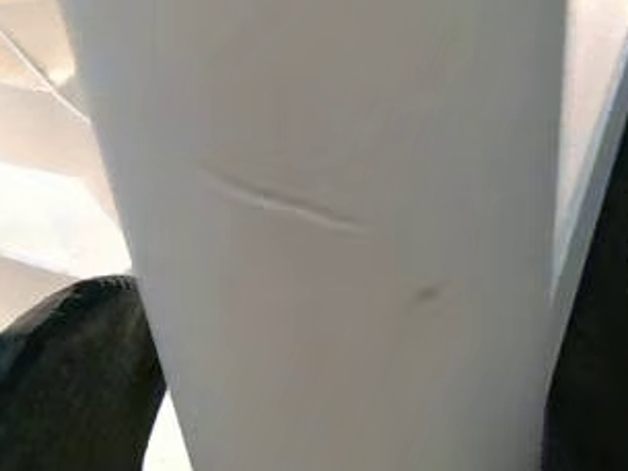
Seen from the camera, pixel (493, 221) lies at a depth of 61mm.
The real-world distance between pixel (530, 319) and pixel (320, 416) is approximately 19mm.
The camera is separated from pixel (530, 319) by 69mm.
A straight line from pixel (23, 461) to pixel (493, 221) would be 42mm long.
